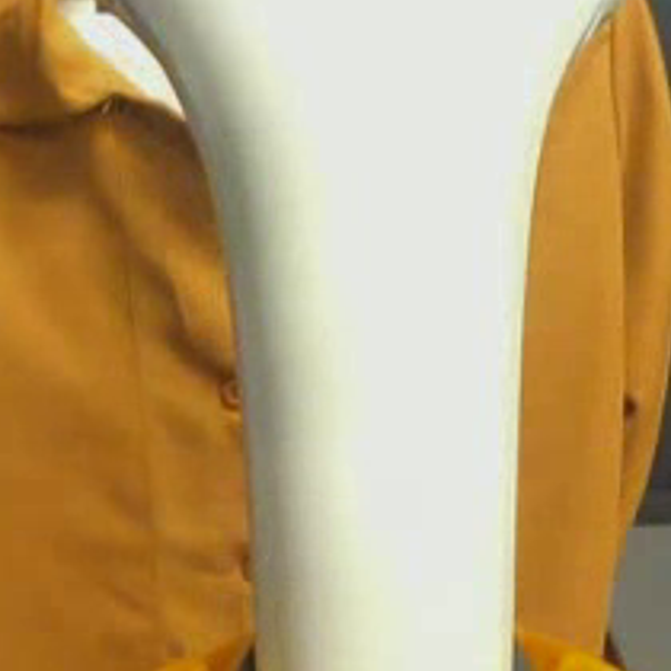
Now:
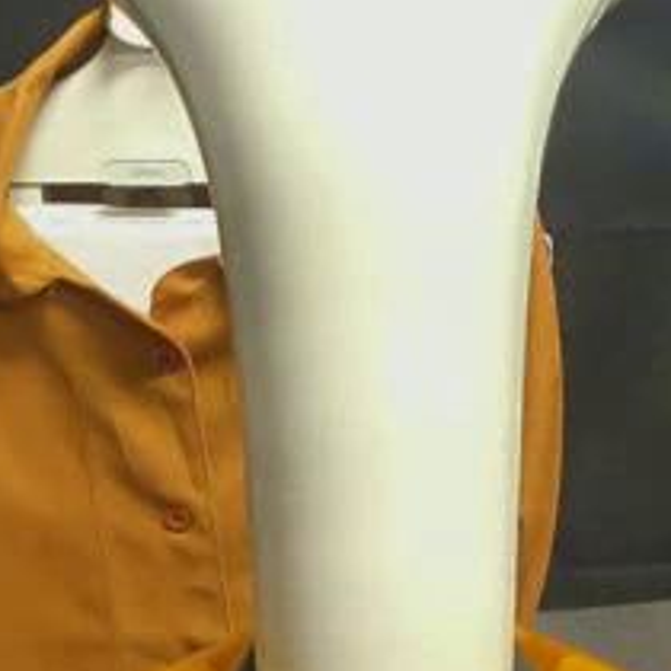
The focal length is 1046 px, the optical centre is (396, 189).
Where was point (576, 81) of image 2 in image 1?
out of view
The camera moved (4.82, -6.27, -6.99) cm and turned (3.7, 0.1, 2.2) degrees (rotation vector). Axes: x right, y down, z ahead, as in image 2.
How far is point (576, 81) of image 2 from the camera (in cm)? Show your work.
Same point in image 1: out of view, so can't triangulate
Depth by eye ≈ 97.3 cm
